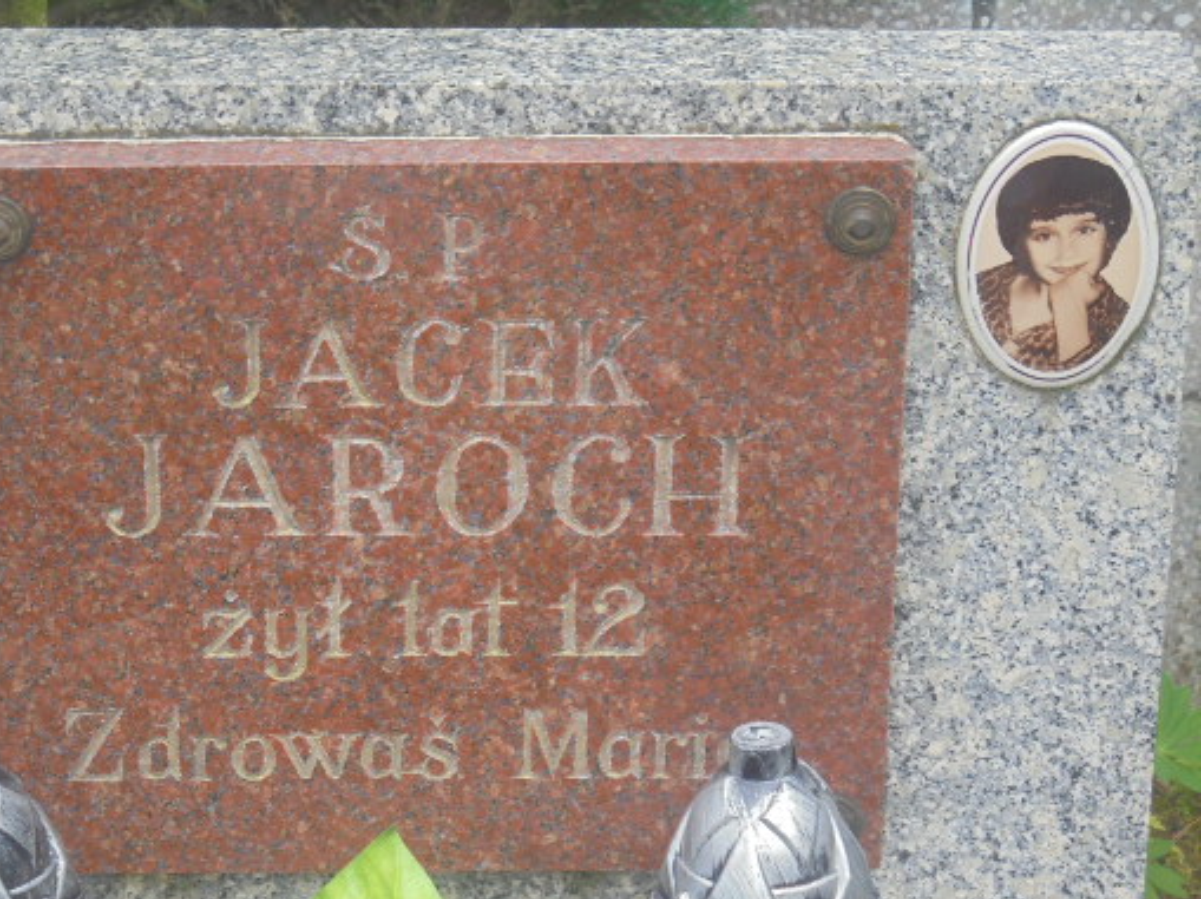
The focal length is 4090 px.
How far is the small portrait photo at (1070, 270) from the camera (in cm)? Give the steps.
Edges: (1057, 121), (1057, 387)
Real size ~ 11.7 cm
Apparent size = 387 - 121 = 266 px
Distance from the camera = focal length * real size / apparent size = 4090 * 11.7 / 266 = 179.9 cm
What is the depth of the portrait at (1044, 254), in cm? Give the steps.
Edges: (1056, 120), (1056, 389)
Real size ~ 11.8 cm
Apparent size = 389 - 120 = 269 px
Distance from the camera = focal length * real size / apparent size = 4090 * 11.8 / 269 = 179.4 cm
